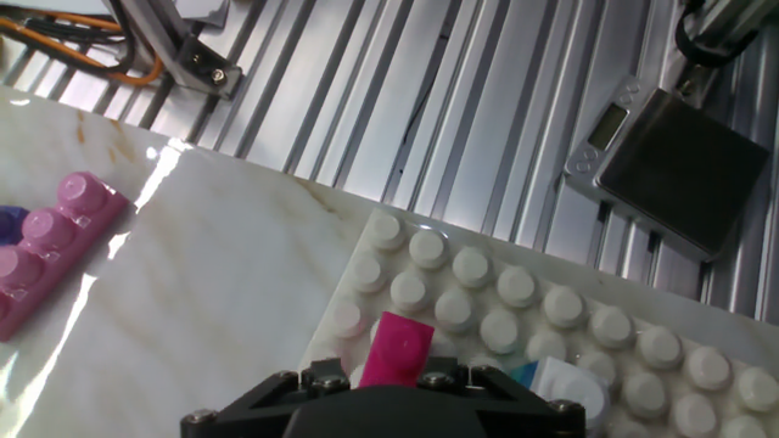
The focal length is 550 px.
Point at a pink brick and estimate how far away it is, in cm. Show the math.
Position in the image: (63, 229)
Endpoints: (21, 233), (66, 271)
Apparent size = √((66 - 21)² + (271 - 233)²) = 59 px
Real size ≈ 3.8 cm
Depth = focal length × real size / apparent size = 550 × 3.8 / 59 = 35.4 cm
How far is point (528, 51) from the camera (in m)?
0.464
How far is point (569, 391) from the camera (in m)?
0.247
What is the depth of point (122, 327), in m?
0.381
